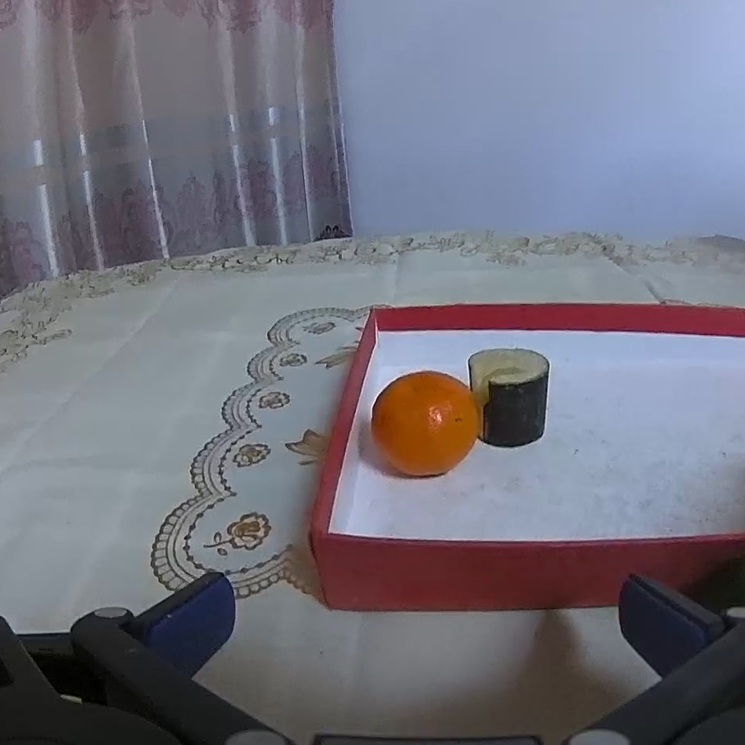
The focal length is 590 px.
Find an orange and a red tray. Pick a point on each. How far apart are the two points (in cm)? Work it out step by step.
Orange: pixel (425, 421), depth ≈ 22.6 cm
Red tray: pixel (687, 421), depth ≈ 27.6 cm
Difference in the image plane ≈ 13.1 cm
Depth difference = 27.6 - 22.6 = 5.0 cm
Straight-line distance = √(difference in the image plane² + depth difference²) = √(13.1² + 5.0²) = 14.0 cm
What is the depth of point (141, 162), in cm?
78.6
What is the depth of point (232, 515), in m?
0.231
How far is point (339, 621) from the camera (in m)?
0.183
